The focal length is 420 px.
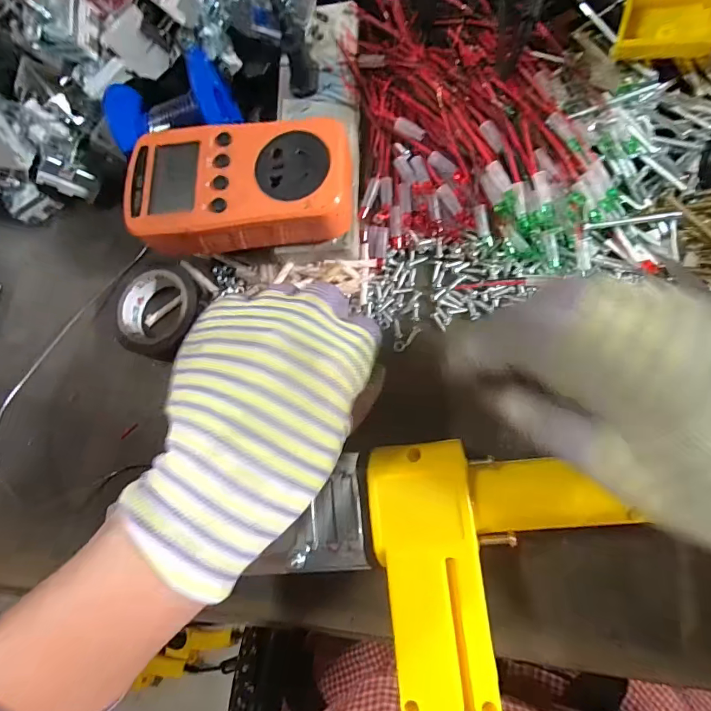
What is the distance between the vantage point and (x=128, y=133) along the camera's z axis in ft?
0.869

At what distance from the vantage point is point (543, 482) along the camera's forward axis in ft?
0.652

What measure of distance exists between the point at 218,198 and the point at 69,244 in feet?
0.550

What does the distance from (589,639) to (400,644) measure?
0.113m

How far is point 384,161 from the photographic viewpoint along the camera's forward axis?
26.6 cm

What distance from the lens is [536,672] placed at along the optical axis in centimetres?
28.5

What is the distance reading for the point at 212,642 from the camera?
972 mm

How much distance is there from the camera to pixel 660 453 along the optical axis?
133 millimetres

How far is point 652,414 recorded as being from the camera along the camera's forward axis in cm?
12.8

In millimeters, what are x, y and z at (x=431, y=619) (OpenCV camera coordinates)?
(34, 118, 188)

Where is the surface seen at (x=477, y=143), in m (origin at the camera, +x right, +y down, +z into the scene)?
(0.072, -0.125, 0.249)

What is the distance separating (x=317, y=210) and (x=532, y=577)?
0.230 metres

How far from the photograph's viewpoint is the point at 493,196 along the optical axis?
0.245m

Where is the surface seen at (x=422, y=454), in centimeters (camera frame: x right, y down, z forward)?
(3.3, 5.0, 21.0)

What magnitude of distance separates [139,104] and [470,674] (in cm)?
37.9

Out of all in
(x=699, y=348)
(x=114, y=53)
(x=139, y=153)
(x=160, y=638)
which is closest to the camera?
(x=699, y=348)

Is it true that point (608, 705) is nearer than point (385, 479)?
No

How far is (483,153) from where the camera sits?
248mm

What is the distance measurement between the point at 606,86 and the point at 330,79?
16.9 cm

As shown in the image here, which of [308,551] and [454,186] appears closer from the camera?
[308,551]

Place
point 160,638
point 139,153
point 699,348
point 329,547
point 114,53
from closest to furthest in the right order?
point 699,348 < point 160,638 < point 329,547 < point 139,153 < point 114,53

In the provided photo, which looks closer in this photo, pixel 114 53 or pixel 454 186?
pixel 454 186

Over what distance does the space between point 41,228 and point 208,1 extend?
0.203 meters
